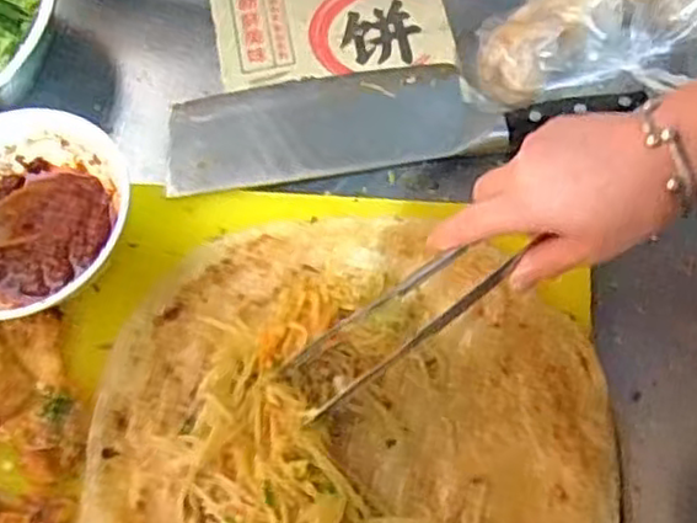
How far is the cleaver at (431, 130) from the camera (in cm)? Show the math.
Opposite edges: (168, 148), (635, 91)
Physical size ≈ 32.1 cm
Apparent size = √((635 - 168)² + (148 - 91)²) = 470 px
Focal length ≈ 820 px
Depth = focal length · physical size / apparent size = 820 · 32.1 / 470 = 56.0 cm
